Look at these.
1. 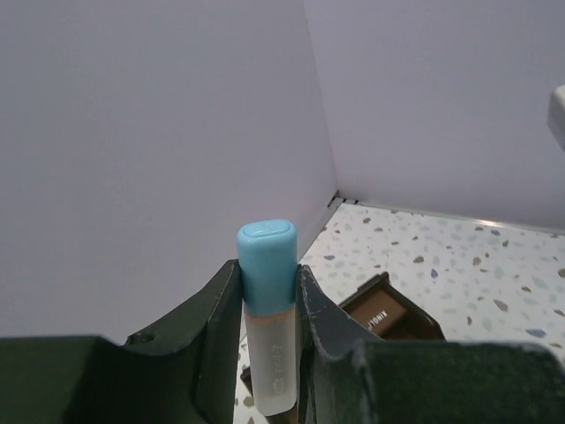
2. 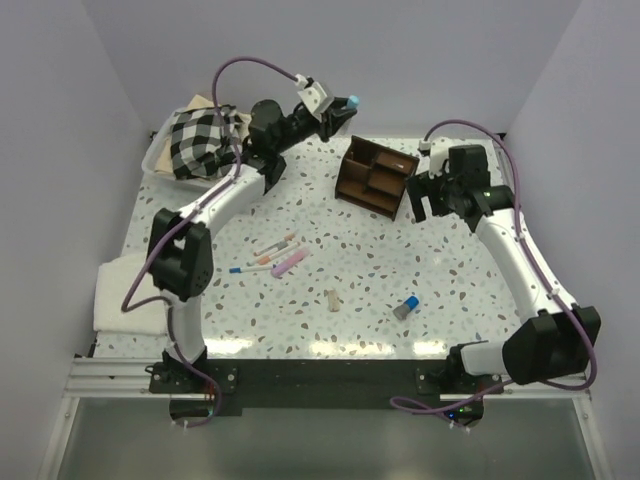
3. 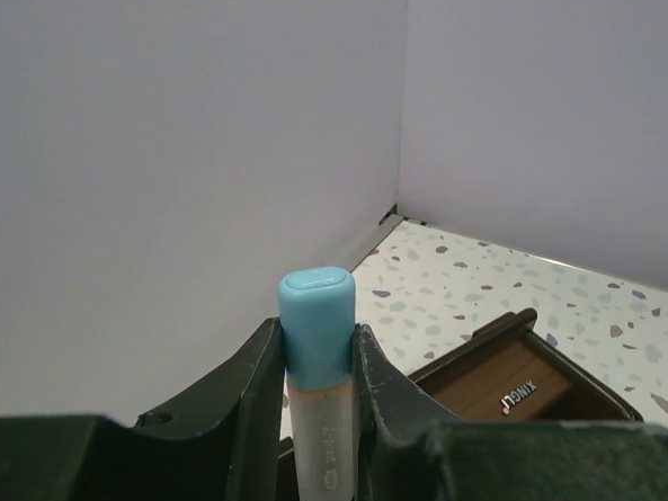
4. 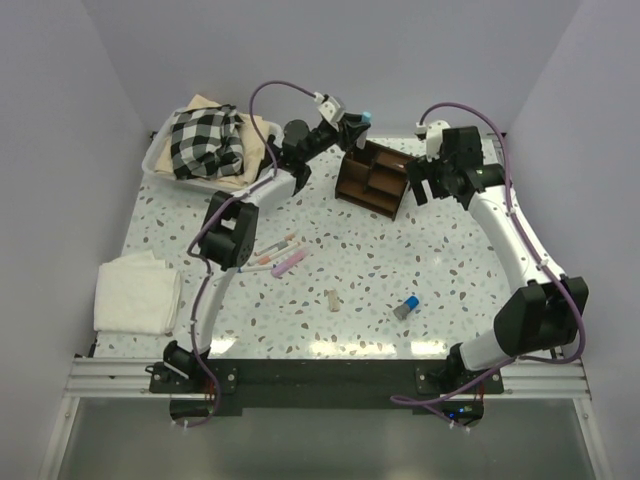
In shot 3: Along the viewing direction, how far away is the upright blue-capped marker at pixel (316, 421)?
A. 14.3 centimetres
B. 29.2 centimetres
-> A
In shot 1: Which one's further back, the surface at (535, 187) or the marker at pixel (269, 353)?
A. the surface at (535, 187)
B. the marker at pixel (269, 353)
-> A
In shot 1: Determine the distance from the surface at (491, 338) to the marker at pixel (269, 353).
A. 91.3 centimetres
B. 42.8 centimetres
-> B
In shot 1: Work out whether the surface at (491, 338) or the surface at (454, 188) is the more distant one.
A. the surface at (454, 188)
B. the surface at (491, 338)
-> A
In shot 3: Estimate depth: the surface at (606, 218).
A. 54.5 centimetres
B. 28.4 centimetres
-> A
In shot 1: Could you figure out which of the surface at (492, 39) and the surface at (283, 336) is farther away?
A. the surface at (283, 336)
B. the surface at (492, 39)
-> B
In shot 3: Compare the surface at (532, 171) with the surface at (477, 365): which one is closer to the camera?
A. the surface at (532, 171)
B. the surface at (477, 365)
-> B
